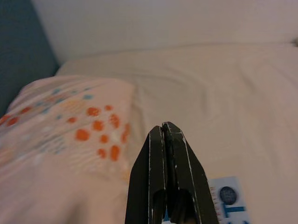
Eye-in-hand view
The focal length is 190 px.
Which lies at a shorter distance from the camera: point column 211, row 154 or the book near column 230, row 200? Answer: The book near column 230, row 200 is closer.
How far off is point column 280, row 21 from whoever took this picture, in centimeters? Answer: It's about 89.5 cm away.
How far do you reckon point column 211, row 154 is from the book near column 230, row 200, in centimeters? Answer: Best guess: 12.3 cm.
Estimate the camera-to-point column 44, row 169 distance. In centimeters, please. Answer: It's roughly 34.8 cm from the lens.
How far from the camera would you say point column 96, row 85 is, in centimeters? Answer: Close to 57.2 cm.
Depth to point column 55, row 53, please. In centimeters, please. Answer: 88.4 cm, roughly.
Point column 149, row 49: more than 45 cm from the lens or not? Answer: yes
